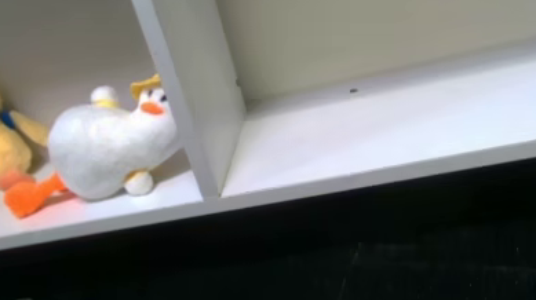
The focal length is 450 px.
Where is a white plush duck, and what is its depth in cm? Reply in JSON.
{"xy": [110, 143], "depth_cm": 34.0}
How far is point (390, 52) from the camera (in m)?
0.45
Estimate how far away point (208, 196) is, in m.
0.32
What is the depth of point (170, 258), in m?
0.43
